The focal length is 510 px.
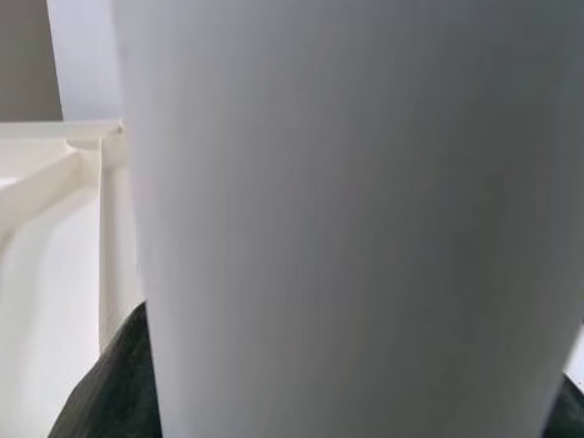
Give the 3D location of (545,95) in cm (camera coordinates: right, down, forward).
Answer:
(2.3, -1.1, 4.8)

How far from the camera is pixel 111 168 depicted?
0.404m

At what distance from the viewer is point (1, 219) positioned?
1.092ft

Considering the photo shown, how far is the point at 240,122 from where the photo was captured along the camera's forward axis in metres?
0.049

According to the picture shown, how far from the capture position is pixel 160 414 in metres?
0.062

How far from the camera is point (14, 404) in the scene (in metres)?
0.195

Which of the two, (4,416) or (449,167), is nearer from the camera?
(449,167)

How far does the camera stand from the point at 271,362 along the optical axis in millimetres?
55

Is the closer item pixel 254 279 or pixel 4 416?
pixel 254 279

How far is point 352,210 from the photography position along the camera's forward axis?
0.050 meters

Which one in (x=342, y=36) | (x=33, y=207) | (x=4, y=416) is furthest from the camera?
(x=33, y=207)

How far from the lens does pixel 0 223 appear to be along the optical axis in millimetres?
330

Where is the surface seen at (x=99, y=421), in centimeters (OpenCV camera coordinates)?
(-2.4, 2.5, 6.0)

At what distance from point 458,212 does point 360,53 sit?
0.70 inches

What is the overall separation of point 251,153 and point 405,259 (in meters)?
0.019

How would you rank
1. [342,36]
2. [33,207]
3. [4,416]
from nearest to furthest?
1. [342,36]
2. [4,416]
3. [33,207]

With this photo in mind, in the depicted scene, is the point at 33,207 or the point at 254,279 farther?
the point at 33,207

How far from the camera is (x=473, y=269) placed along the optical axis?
5.3 centimetres

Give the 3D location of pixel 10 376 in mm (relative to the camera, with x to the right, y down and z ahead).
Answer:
(-122, 68, 211)

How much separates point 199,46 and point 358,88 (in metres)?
0.015

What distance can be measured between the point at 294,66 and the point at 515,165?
0.90 inches
